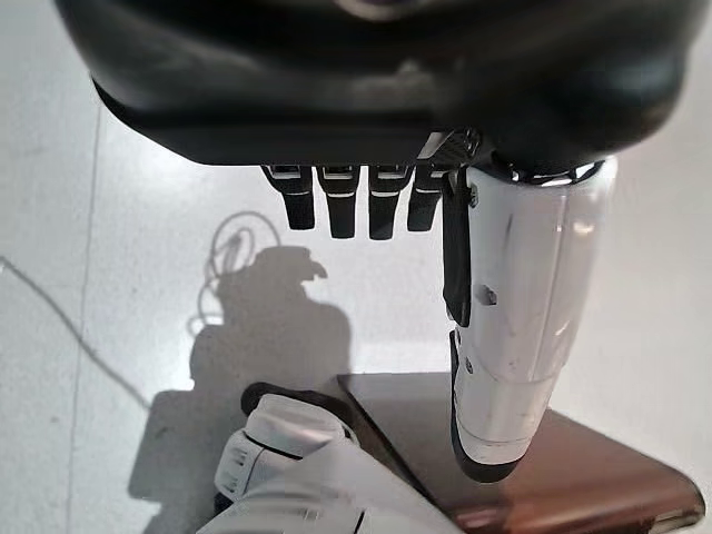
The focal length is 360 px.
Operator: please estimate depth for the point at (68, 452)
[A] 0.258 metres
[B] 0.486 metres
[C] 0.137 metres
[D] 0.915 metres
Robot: B
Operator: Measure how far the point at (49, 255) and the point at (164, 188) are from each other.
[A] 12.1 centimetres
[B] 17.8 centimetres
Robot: B
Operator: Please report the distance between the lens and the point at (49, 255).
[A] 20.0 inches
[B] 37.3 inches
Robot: A
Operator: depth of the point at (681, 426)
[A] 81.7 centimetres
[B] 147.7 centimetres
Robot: A
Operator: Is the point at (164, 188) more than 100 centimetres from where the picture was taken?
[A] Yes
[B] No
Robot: B
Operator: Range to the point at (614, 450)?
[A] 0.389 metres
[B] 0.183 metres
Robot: A
